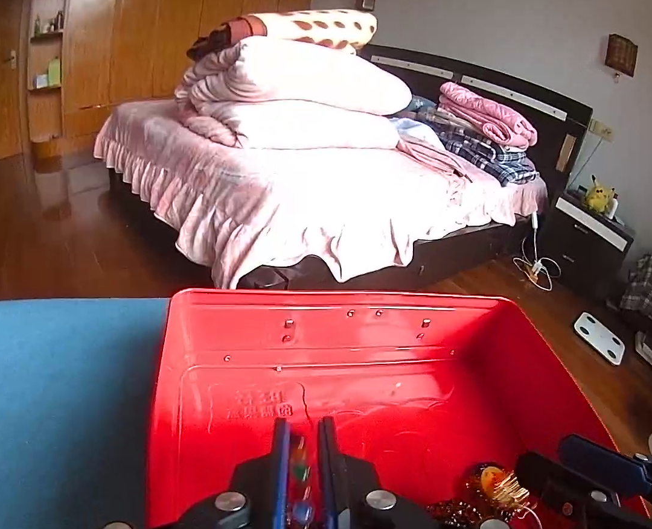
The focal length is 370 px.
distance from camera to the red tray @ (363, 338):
26.0 cm
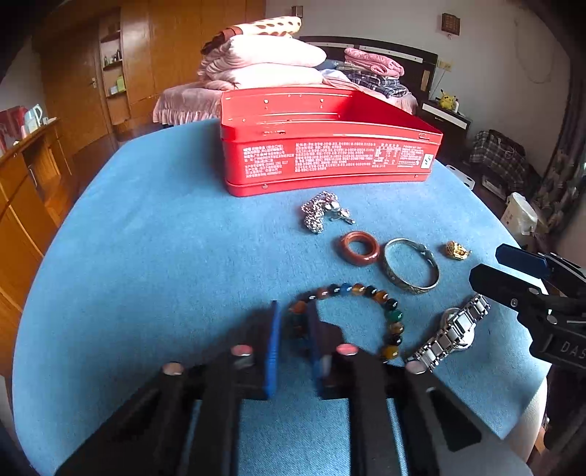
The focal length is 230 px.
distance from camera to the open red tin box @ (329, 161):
19.5 cm
